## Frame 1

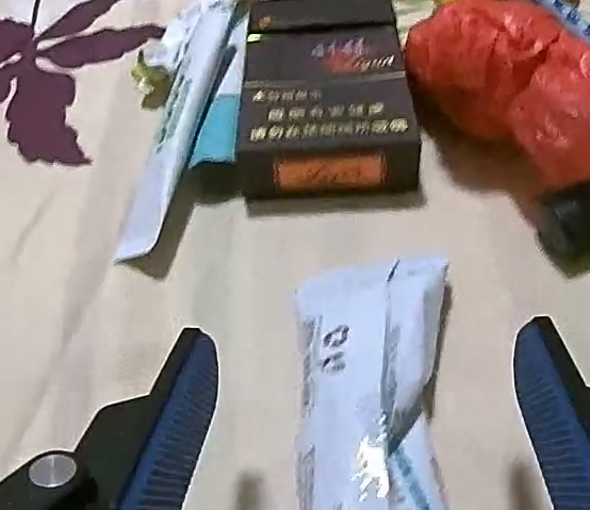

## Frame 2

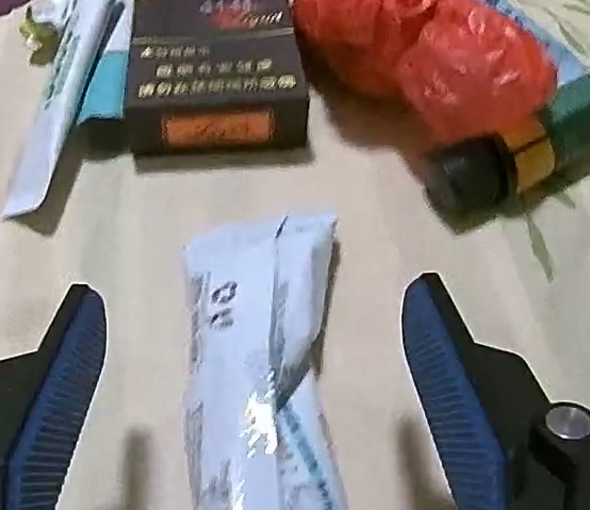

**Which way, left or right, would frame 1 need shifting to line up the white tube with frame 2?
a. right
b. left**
b

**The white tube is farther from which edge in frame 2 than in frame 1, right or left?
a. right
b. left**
a

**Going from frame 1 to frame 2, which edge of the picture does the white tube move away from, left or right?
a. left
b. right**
b

